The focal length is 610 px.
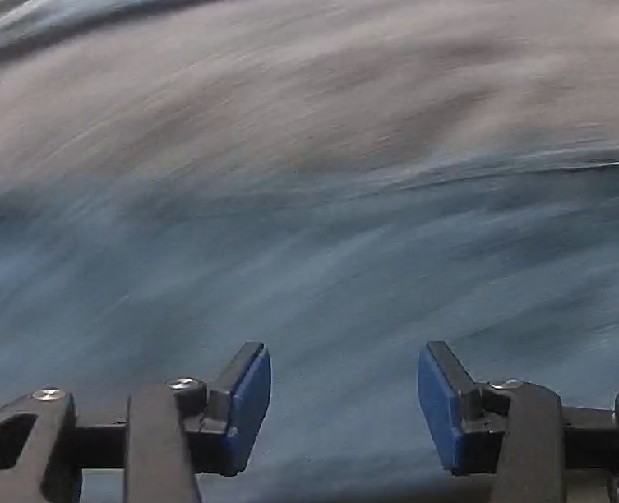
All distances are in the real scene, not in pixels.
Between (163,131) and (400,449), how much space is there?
0.197 metres

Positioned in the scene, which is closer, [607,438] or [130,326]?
[607,438]

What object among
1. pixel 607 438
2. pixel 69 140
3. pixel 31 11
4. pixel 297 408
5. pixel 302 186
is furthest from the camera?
pixel 31 11

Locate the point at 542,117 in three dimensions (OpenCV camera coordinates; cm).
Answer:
(10.9, -6.3, 26.9)

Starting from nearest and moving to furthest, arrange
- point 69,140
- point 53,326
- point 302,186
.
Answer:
point 53,326, point 302,186, point 69,140

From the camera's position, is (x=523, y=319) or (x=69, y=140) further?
(x=69, y=140)

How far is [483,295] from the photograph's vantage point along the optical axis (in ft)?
0.680

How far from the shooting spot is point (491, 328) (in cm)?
19.8

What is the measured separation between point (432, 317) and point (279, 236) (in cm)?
6.9

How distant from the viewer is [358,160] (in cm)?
26.3

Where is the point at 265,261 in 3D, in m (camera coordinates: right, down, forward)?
(-0.017, 0.004, 0.229)

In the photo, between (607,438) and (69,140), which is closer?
(607,438)

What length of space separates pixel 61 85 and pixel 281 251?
0.210 m

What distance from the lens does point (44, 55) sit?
1.257 feet

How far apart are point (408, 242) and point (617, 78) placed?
0.539 feet

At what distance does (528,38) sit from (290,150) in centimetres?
16.2

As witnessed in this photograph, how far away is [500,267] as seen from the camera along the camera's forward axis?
21.4cm

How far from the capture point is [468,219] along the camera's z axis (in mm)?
231

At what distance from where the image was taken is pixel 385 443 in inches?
6.96

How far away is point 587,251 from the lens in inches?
8.40

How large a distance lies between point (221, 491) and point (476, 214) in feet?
0.456

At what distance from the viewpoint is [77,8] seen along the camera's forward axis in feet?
1.393

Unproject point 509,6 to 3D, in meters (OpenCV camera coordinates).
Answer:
(0.125, -0.154, 0.350)
